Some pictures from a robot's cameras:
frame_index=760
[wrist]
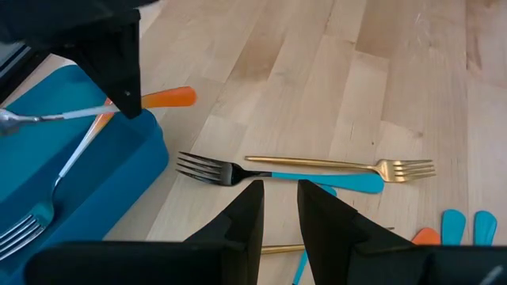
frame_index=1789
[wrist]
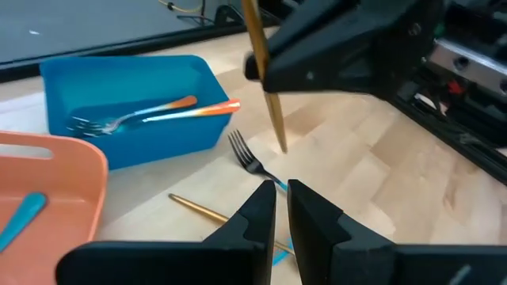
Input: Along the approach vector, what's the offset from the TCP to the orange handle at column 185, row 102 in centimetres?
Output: Around 28.7 cm.
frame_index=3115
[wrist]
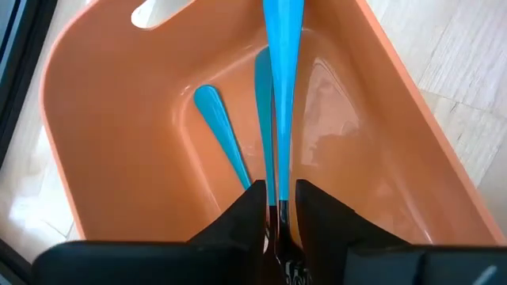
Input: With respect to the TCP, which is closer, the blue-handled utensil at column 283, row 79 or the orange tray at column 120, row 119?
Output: The blue-handled utensil.
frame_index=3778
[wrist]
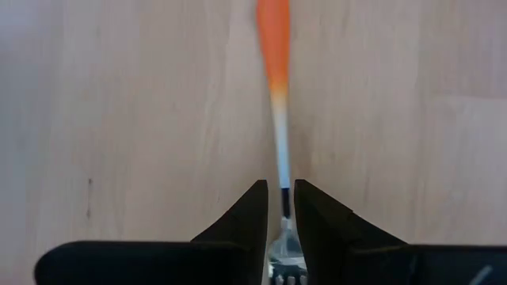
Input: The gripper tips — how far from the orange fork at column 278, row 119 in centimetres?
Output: Around 3.5 cm.
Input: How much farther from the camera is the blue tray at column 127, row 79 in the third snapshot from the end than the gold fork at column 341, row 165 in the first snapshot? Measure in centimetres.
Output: 7.3 cm.
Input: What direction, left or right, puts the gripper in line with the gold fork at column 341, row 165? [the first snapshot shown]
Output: Right.
